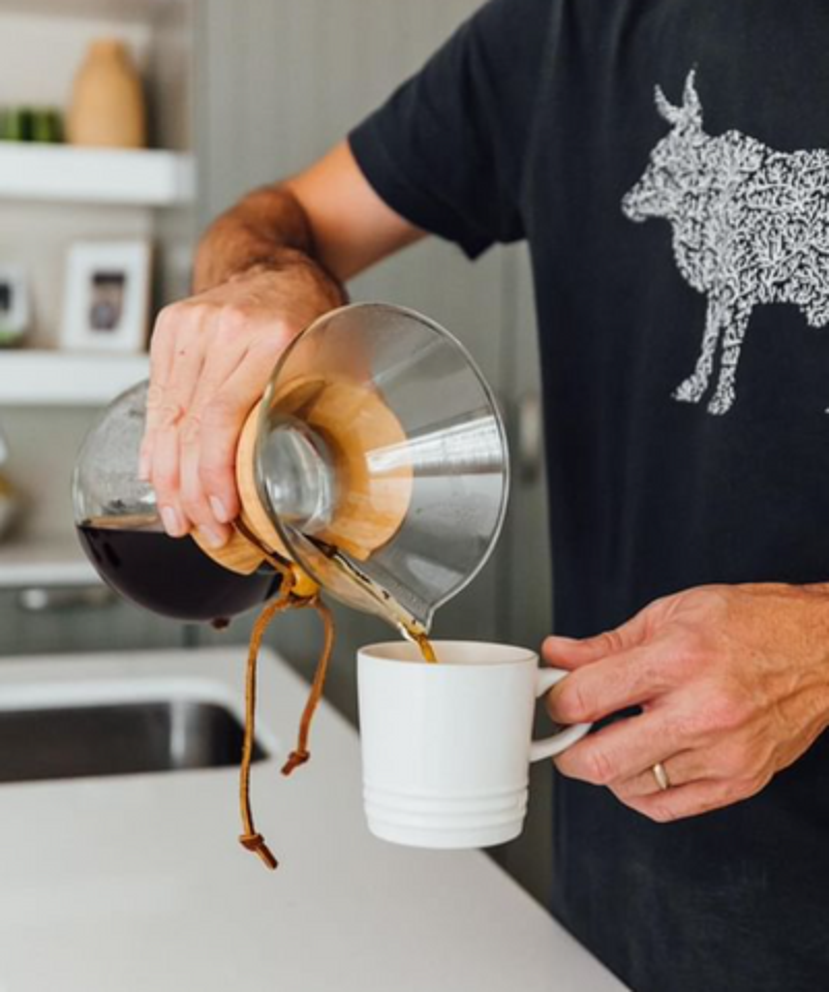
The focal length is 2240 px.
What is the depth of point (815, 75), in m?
1.392
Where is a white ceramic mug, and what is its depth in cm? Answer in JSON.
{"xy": [451, 740], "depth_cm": 109.1}
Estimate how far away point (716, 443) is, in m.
1.444
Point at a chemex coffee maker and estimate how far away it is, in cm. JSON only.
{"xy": [319, 494], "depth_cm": 117.5}
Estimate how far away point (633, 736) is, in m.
1.114
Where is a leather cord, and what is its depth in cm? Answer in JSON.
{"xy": [249, 691], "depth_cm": 113.2}
